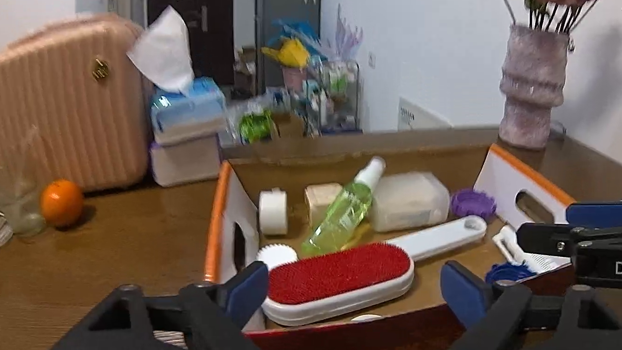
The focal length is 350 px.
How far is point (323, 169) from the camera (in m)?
0.380
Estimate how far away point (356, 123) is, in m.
2.166
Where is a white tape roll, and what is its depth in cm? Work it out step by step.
Pixel: (273, 203)
Endpoints: (273, 189), (273, 234)
Span in pixels = 234 - 189 = 45 px
Physical span: about 4.6 cm
Depth = focal length * physical span / span in pixels = 350 * 4.6 / 45 = 35.8 cm
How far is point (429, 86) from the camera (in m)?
1.370
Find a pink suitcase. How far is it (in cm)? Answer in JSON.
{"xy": [67, 79], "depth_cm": 31.3}
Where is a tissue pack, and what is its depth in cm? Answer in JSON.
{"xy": [180, 117], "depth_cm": 40.2}
